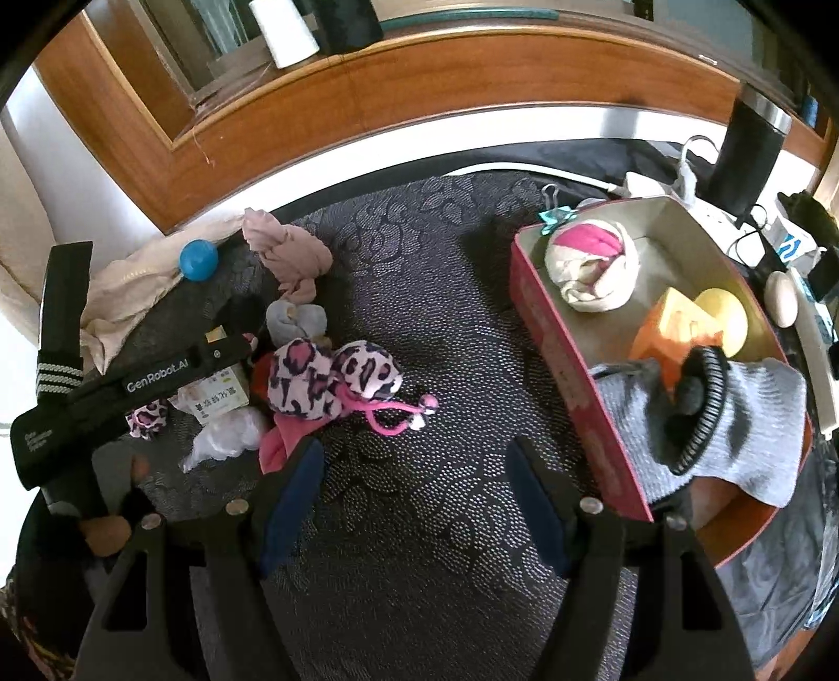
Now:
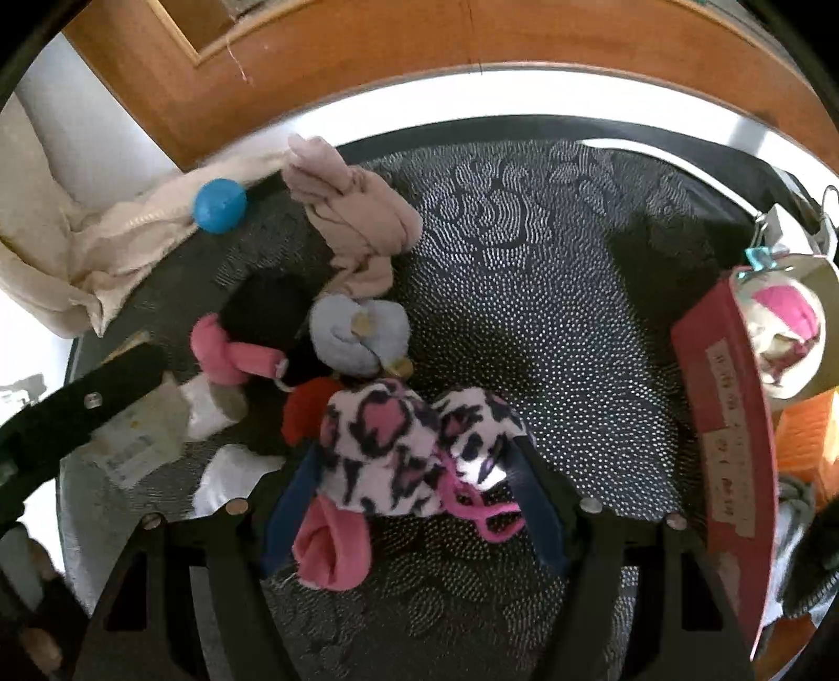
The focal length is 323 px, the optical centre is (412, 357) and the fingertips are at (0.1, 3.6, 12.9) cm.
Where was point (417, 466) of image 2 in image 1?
[322, 380]
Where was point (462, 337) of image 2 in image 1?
[361, 320]
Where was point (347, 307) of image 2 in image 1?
[284, 304]
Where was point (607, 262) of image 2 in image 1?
[458, 255]
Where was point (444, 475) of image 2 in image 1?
[339, 385]
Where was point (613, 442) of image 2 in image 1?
[467, 366]
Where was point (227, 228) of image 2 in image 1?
[206, 276]
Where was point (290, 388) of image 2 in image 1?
[256, 363]
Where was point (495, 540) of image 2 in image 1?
[387, 434]
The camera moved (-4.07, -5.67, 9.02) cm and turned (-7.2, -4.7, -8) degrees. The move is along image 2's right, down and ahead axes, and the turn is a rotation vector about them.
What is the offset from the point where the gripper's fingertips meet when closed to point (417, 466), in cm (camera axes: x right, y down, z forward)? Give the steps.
Same point in image 1: (322, 380)
Lens distortion: small
Without the rotation = (322, 380) rotated by (7.2, 4.7, 8) degrees = (350, 329)
Parallax in y = 329 - 466 = -137 px
Pixels from centre = 329 - 357 = -28 px
Depth = (focal length · move down - pixels from centre · move ahead) / parallax = (323 · (-5.67) - (-28) · 9.02) / (-137) = (-1831.41 - (-252.56)) / (-137) = -1578.85 / (-137) = 11.5 cm
Right of the camera ≈ 0.2 cm
Down from the camera ≈ 4.1 cm
Offset = (right, down, depth) - fingertips = (0.2, 4.1, 11.5) - (0.1, 3.6, 12.9) = (0.1, 0.5, -1.4) cm
Between the fingers? yes
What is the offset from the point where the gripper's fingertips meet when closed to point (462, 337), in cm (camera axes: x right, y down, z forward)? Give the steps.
Same point in image 1: (361, 320)
Lens distortion: small
Without the rotation = (361, 320) rotated by (7.2, 4.7, 8) degrees = (395, 274)
Parallax in x = 395 - 462 = -67 px
Pixels from centre = 395 - 412 = -17 px
Depth = (focal length · move right - pixels from centre · move ahead) / parallax = (323 · (-4.07) - (-17) · 9.02) / (-67) = (-1314.61 - (-153.34)) / (-67) = -1161.27 / (-67) = 17.3 cm
Right of the camera = (x - centre x) · depth / focal length = (462 - 412) · 17.3 / 323 = 2.7 cm
Down from the camera = (y - centre y) · depth / focal length = (337 - 357) · 17.3 / 323 = -1.1 cm
Offset = (right, down, depth) - fingertips = (2.7, -1.1, 17.3) - (0.1, 3.6, 12.9) = (2.6, -4.7, 4.4) cm
Between the fingers? no
